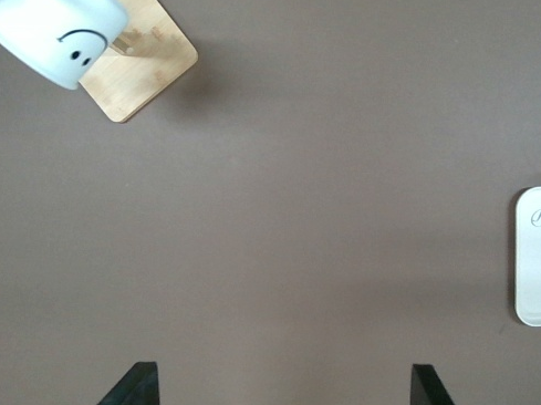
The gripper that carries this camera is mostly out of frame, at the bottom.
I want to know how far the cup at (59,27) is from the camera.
32.8 centimetres.
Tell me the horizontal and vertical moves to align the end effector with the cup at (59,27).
18.5 centimetres to the left, 20.0 centimetres up.
